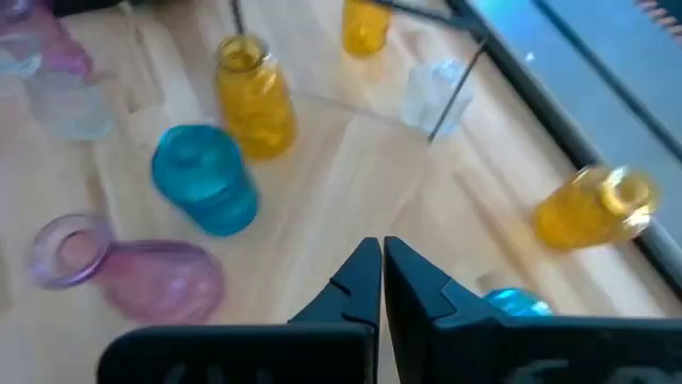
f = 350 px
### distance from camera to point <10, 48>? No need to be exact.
Roughly 0.29 m from the viewpoint.

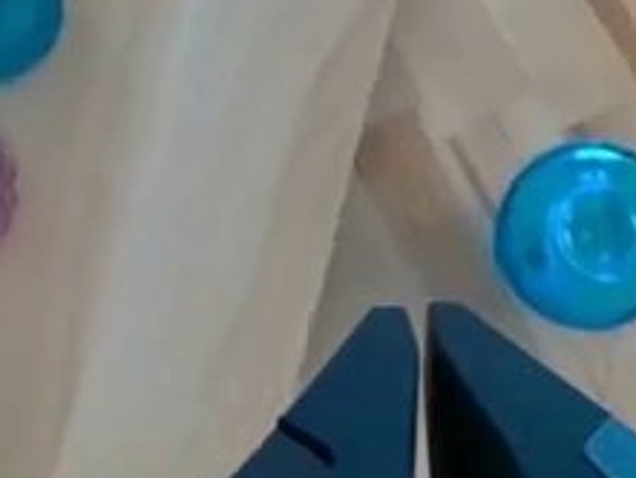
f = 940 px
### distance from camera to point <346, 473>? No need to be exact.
Roughly 0.07 m from the viewpoint.

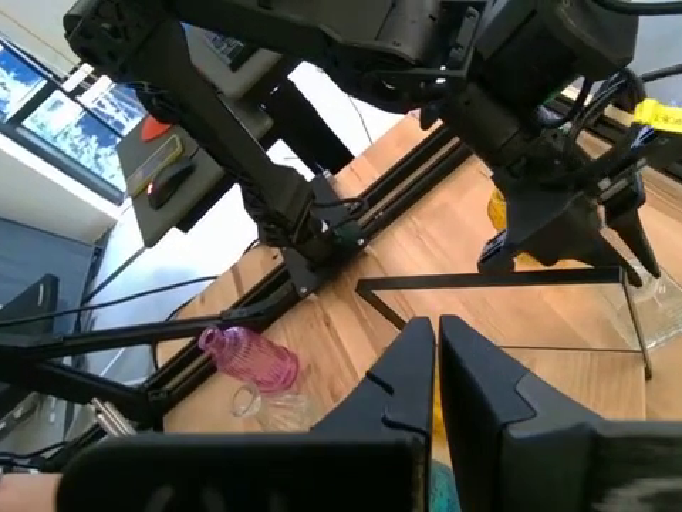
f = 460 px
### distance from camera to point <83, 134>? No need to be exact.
Roughly 3.45 m from the viewpoint.

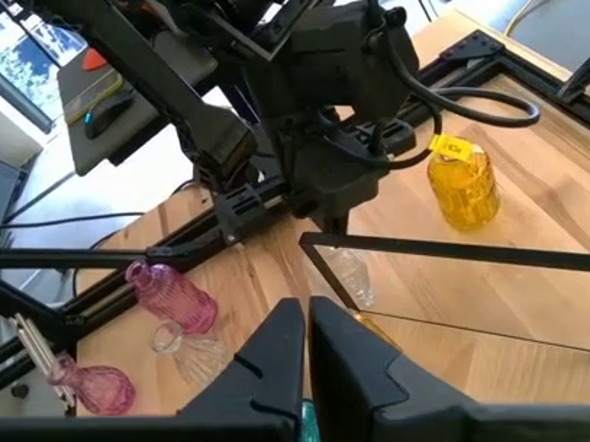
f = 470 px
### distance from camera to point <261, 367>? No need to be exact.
Roughly 0.07 m from the viewpoint.

